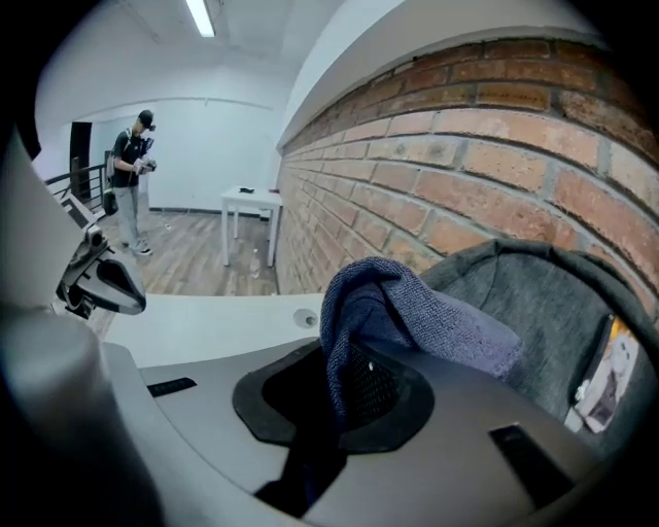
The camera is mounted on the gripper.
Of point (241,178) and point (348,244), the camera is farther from point (241,178).
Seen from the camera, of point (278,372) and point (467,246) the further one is point (467,246).
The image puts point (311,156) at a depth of 76 centimeters.
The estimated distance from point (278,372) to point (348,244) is 36 centimeters.
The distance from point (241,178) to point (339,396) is 341 centimeters.
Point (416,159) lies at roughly 22 centimeters from the camera.
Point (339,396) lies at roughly 9 centimeters from the camera.
